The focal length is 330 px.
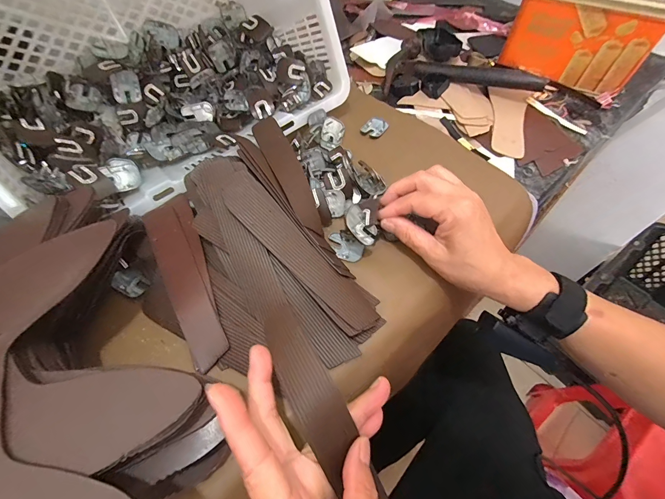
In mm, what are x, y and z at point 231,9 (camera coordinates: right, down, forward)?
(-142, -338, 460)

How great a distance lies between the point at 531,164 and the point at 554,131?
7.9 cm

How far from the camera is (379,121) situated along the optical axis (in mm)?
445

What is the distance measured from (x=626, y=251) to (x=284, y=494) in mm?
1026

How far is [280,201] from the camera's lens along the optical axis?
0.318 metres

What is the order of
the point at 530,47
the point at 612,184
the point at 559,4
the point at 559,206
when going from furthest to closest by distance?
the point at 559,206 → the point at 612,184 → the point at 530,47 → the point at 559,4

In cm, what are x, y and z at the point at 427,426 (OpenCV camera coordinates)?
(15.5, 28.9, 54.1)

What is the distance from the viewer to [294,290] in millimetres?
294

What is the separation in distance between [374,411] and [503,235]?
0.282 metres

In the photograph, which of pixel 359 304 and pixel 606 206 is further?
pixel 606 206

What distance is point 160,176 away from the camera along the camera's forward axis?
0.374 metres

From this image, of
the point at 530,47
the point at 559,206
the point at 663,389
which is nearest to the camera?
the point at 663,389

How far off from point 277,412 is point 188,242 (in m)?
0.187

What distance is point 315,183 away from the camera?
35.7cm

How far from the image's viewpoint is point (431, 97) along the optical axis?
497 mm

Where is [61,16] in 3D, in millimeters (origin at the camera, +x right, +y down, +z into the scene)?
(-316, -272, 383)

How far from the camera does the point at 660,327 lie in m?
0.269

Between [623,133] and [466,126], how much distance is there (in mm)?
471

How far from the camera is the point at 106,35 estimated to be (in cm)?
40.9

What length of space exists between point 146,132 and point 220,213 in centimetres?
20.4

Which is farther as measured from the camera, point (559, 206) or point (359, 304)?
point (559, 206)

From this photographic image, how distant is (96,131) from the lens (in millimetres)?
364

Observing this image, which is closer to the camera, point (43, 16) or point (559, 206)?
point (43, 16)
